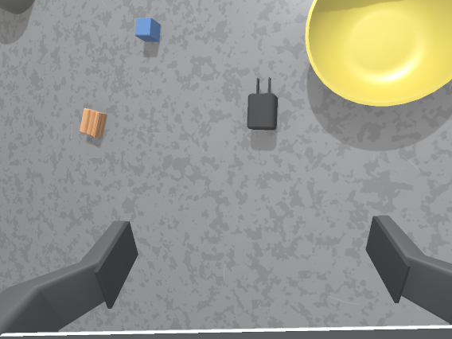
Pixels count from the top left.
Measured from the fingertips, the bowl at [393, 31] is 0.248 m away.
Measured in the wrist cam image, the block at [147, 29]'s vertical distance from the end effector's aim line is 0.080 m up.
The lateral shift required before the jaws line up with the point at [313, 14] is 0.060 m right.
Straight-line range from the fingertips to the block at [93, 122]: 0.326 m.
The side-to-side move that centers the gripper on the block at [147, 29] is 0.118 m left.
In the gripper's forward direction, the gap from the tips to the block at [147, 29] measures 0.263 m.
